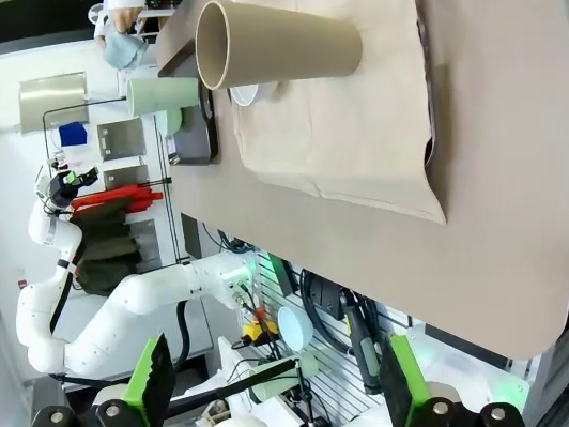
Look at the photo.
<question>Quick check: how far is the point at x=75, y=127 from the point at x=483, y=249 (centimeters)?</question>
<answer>Roughly 427 centimeters.</answer>
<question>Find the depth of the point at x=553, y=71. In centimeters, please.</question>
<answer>Roughly 23 centimeters.</answer>
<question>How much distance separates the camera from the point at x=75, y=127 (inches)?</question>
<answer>Roughly 146 inches.</answer>
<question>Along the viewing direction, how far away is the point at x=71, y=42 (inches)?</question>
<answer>Roughly 139 inches.</answer>
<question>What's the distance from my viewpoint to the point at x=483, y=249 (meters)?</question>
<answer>Roughly 0.32 meters.</answer>
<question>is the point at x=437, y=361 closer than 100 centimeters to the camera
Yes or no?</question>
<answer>Yes.</answer>
